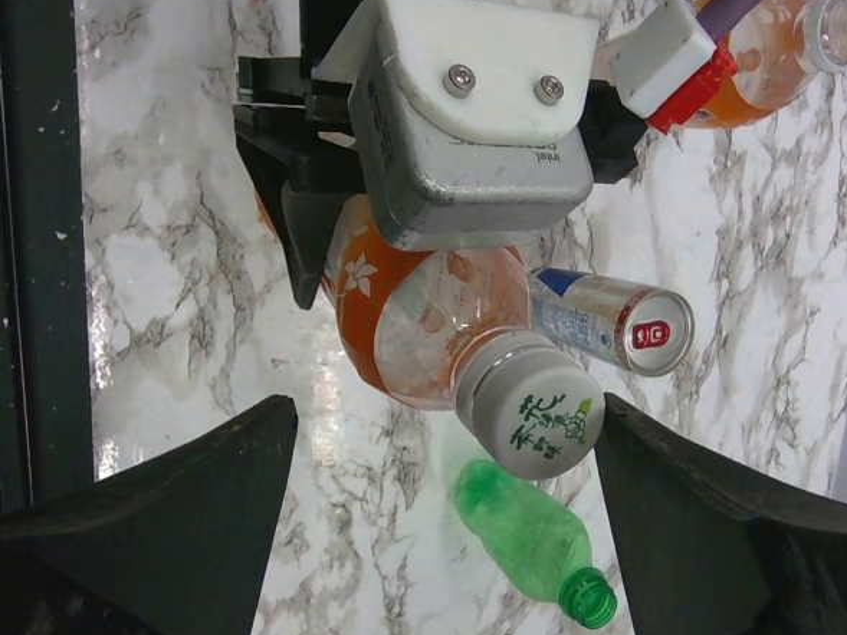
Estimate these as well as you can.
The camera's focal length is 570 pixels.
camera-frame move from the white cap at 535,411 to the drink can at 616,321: 6.9 cm right, 2.4 cm up and 18.8 cm forward
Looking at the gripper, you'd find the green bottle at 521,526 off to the right in this shot.
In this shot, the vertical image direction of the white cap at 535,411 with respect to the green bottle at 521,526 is up.
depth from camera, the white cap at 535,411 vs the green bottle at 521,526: closer
